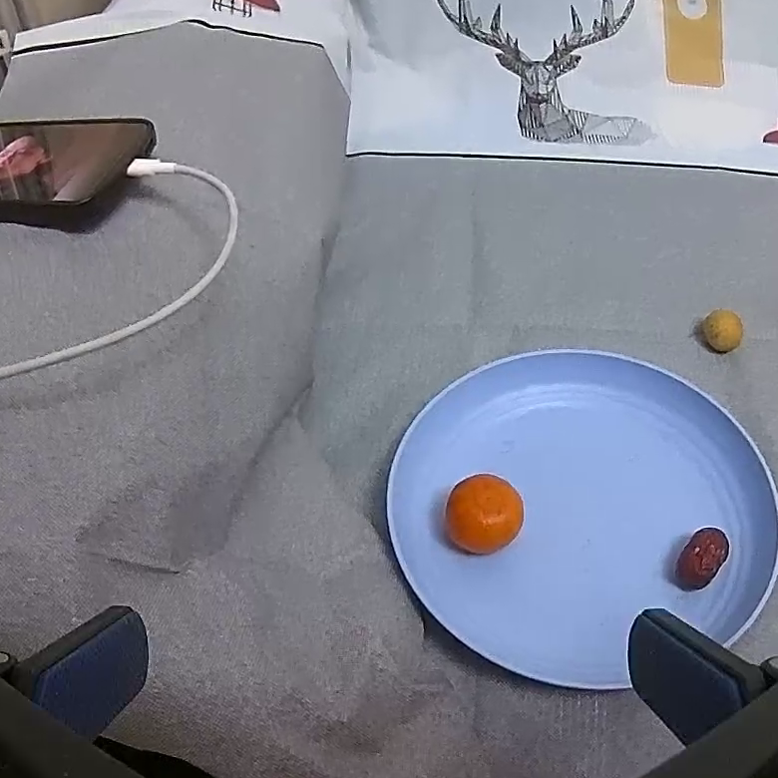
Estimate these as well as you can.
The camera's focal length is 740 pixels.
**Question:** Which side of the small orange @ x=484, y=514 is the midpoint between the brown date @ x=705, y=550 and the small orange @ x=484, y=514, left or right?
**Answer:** right

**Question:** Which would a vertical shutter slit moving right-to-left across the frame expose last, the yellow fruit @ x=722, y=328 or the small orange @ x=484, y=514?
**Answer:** the small orange

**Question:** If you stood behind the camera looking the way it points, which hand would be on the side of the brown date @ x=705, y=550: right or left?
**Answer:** right

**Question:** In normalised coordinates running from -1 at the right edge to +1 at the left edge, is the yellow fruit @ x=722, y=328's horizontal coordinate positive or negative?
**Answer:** negative

